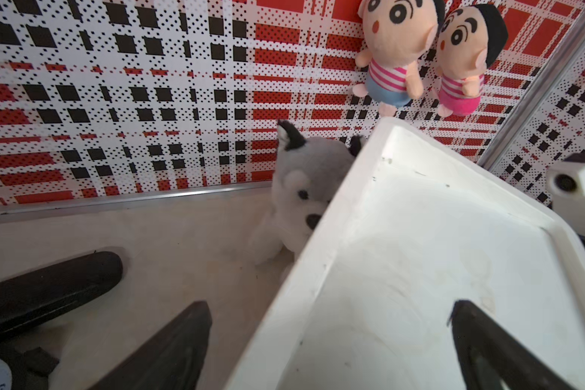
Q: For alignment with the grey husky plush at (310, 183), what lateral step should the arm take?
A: Left by 2.0 cm.
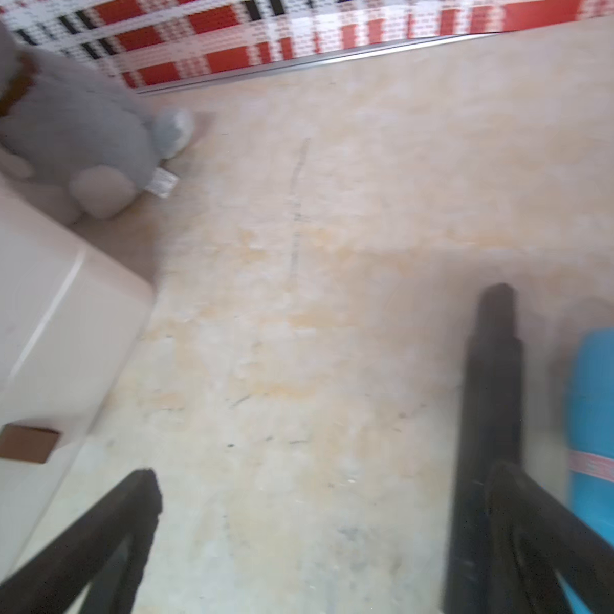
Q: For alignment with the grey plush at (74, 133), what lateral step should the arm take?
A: Left by 22.5 cm.
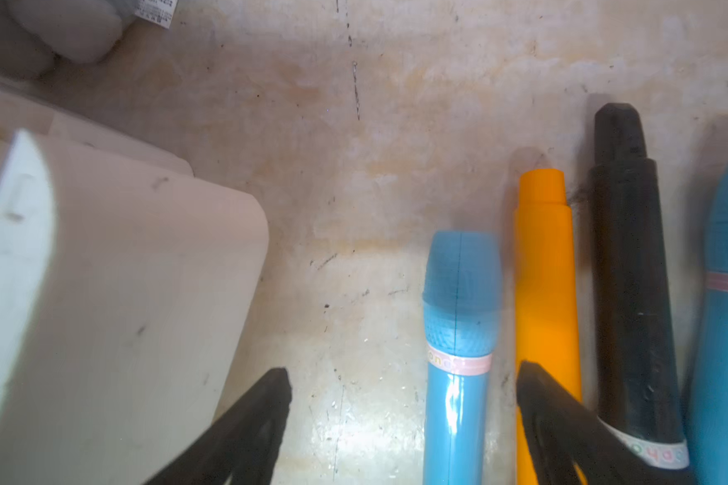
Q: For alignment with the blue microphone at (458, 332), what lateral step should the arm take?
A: Right by 3.0 cm.
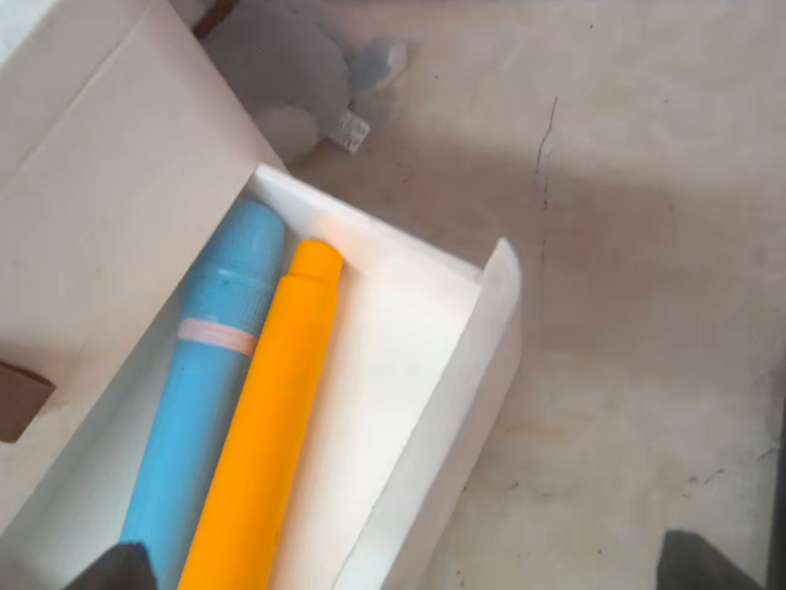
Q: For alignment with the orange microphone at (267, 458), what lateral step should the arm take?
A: Left by 5.8 cm.
